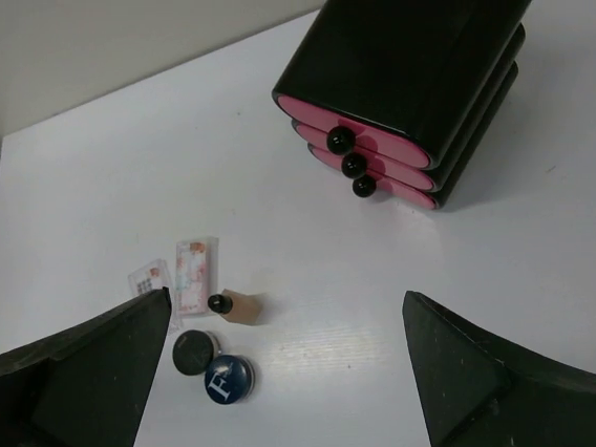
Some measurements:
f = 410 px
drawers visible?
yes

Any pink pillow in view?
no

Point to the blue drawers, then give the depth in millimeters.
This photo doesn't show any blue drawers.

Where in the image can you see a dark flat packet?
I don't see the dark flat packet anywhere in the frame.

